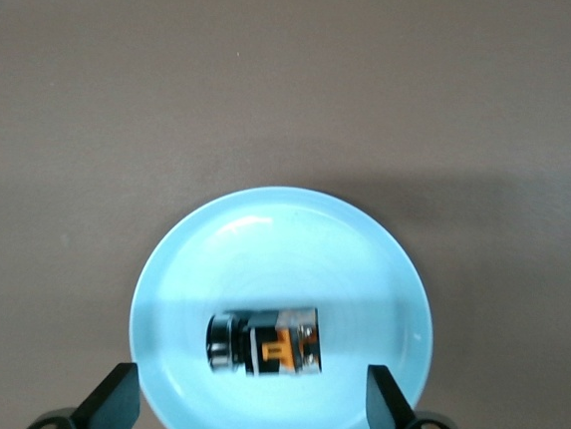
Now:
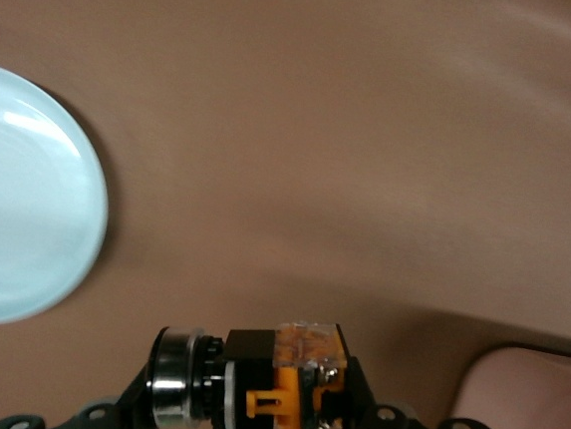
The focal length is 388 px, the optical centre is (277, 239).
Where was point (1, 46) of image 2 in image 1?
[264, 158]
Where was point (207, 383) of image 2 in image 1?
moved
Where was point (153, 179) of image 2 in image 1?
[459, 262]
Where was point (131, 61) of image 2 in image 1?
[406, 130]
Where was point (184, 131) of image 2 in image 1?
[486, 194]
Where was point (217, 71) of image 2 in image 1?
[513, 110]
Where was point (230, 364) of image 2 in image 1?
moved
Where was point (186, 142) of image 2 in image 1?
[491, 207]
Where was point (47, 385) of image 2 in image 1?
out of view
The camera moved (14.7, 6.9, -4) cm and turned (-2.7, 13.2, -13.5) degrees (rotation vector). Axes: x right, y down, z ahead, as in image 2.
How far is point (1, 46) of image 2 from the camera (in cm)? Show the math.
Same point in image 1: (264, 158)
Lens distortion: small
Corrected for the turn = (264, 158) rotated by (2.7, -13.2, 13.5) degrees = (195, 125)
Disparity in x = 195 - 1 = 194 px
Pixels from centre = 195 - 277 = -82 px
Depth = (focal length * move right - pixels from centre * move ahead) / disparity = (388 * 14.7 - (-82) * (-4)) / 194 = (5703.6 - 328) / 194 = 5375.6 / 194 = 27.7 cm
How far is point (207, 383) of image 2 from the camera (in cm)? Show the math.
Same point in image 1: it moved, so can't triangulate
Depth ≈ 12.5 cm
